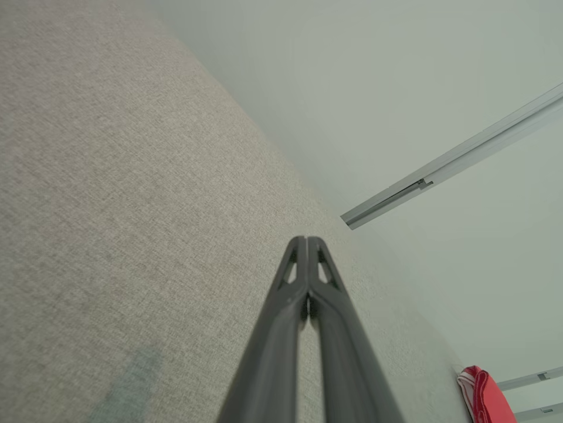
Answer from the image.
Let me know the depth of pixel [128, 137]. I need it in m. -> roughly 0.211 metres
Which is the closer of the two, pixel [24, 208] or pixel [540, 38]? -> pixel [24, 208]
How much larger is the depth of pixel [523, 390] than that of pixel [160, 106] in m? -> roughly 0.709 metres
